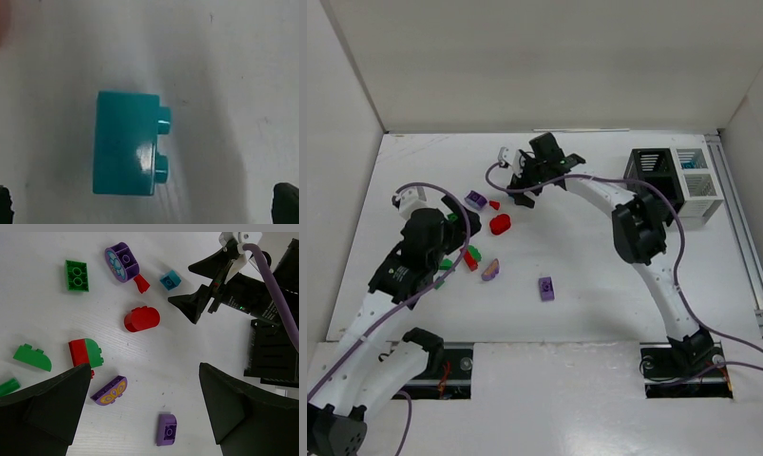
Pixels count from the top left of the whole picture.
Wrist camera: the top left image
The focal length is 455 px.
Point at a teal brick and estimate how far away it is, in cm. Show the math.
Position in the image: (127, 146)
Edge pixels: (128, 196), (135, 93)
Size in the image = √((135 - 128)² + (196 - 93)²) = 103 px
Actual size ≈ 3.2 cm
Depth = focal length · actual size / size in the image = 455 · 3.2 / 103 = 14.1 cm
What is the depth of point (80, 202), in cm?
17.0
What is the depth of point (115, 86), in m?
0.170
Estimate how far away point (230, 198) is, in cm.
17.8
